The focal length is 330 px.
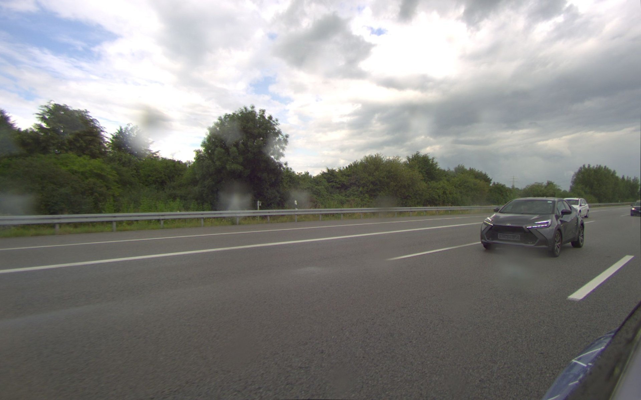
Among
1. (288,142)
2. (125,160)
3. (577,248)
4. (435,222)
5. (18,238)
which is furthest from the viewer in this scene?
(125,160)

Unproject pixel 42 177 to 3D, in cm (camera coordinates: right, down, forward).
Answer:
(-1757, -119, 2129)

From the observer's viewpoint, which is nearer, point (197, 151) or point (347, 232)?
point (347, 232)

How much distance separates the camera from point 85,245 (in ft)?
31.8

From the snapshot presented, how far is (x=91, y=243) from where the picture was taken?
1011 cm

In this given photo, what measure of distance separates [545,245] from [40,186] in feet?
84.5

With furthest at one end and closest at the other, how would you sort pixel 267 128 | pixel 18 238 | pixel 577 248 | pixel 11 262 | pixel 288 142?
pixel 288 142 > pixel 267 128 > pixel 18 238 > pixel 577 248 > pixel 11 262

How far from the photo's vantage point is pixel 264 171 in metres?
28.1

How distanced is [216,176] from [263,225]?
11.9 meters

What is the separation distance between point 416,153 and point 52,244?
5396 cm

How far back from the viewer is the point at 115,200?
26.2 m

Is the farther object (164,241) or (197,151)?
(197,151)

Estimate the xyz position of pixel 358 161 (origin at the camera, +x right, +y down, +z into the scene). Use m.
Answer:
(6.14, -4.87, 48.02)

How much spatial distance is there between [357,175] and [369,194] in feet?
9.73

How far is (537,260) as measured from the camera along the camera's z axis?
25.4 ft

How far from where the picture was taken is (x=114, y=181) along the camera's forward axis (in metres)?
27.8

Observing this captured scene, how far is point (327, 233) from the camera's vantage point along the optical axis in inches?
509

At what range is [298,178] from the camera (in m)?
46.4

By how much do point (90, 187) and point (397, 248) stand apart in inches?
961

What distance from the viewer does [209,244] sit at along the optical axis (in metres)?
10.0

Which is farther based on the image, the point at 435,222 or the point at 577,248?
the point at 435,222

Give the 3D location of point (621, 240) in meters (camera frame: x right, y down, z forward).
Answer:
(10.65, 1.49, 11.54)

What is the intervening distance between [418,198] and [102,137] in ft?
125
